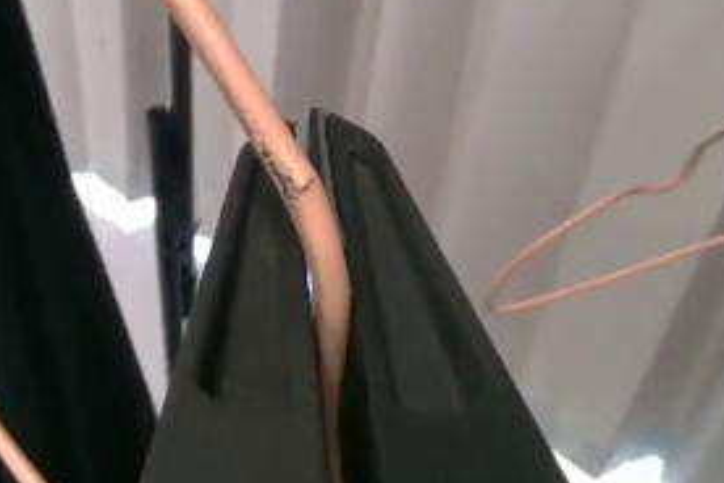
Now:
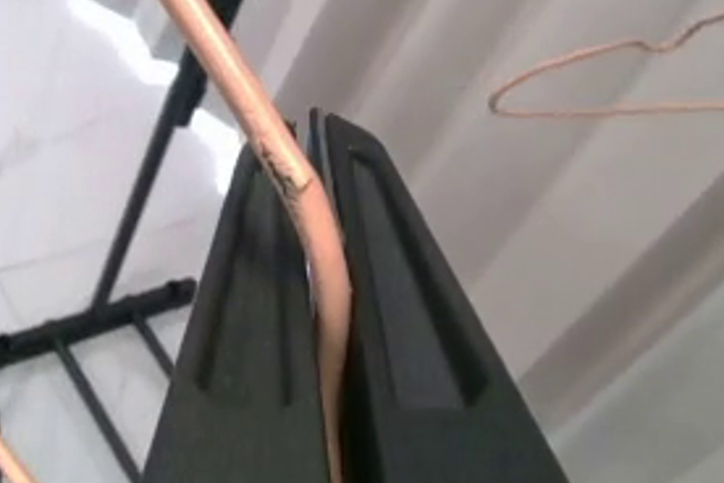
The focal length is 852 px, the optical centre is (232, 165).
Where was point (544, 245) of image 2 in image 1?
[595, 261]
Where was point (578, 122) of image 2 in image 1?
[576, 131]
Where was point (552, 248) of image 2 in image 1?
[605, 261]
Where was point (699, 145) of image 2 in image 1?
[713, 117]
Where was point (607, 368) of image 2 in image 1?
[715, 361]
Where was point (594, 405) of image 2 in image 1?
[718, 402]
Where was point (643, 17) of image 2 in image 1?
[598, 9]
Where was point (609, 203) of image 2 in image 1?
[645, 201]
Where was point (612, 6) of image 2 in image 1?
[561, 9]
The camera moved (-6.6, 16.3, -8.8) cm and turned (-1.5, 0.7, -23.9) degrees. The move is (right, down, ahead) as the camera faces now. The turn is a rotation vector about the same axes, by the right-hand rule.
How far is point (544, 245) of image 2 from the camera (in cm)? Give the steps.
In image 1: (595, 261)
Lens distortion: small
Corrected for the turn = (595, 261) rotated by (1.5, -0.7, 23.9) degrees = (517, 374)
Disparity in y = 374 − 245 = 129 px
Pixels from centre = 374 − 165 = 209 px
Depth = (focal length × move down − pixels from centre × move ahead) / disparity = (852 × 16.3 − 209 × (-8.8)) / 129 = (13887.6 − (-1839.2)) / 129 = 15726.8 / 129 = 121.9 cm
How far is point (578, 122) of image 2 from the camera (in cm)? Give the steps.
In image 1: (576, 131)
Lens distortion: small
Corrected for the turn = (576, 131) rotated by (1.5, -0.7, 23.9) degrees = (553, 249)
Disparity in y = 249 − 122 = 127 px
Pixels from centre = 249 − 165 = 84 px
Depth = (focal length × move down − pixels from centre × move ahead) / disparity = (852 × 16.3 − 84 × (-8.8)) / 127 = (13887.6 − (-739.2)) / 127 = 14626.8 / 127 = 115.2 cm
